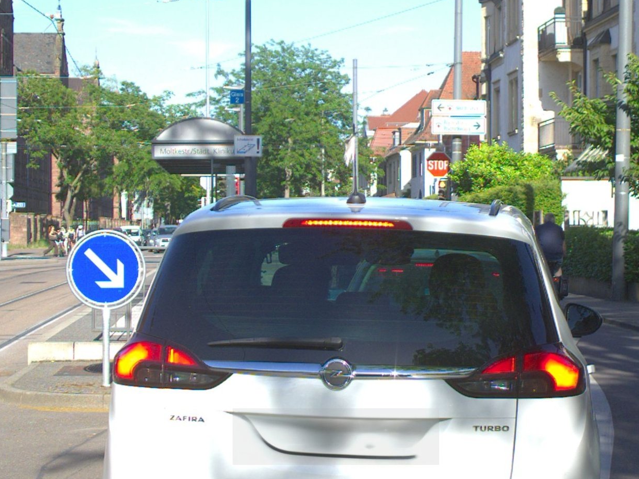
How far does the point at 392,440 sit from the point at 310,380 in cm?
34

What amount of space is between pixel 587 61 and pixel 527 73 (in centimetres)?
638

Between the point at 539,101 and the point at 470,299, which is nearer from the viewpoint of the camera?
the point at 470,299

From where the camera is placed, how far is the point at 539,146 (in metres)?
66.9

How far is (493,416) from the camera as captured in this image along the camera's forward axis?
19.4ft

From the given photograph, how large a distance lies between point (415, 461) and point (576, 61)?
6196cm

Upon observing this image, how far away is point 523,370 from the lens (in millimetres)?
5869

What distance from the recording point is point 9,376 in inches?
701

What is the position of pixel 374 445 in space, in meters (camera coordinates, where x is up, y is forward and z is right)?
(-0.70, 6.04, 0.19)

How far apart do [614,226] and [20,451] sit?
92.1ft

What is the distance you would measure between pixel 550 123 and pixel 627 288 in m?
31.0

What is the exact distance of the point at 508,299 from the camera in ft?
19.8

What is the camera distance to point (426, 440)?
5.90m

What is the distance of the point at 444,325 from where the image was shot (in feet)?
19.6

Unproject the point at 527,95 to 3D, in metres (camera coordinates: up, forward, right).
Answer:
(5.61, 70.15, 8.18)

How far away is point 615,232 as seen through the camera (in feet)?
123

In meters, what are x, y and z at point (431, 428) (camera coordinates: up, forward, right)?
(-0.63, 5.95, 0.38)

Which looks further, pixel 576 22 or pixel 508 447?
pixel 576 22

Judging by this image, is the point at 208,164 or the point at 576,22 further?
the point at 576,22

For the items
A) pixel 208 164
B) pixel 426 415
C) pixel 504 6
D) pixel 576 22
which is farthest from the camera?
pixel 504 6

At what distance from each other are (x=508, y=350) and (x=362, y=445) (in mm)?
596

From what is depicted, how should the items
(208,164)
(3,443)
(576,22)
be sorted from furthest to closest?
(576,22) > (208,164) > (3,443)

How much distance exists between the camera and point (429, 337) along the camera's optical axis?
19.6 ft
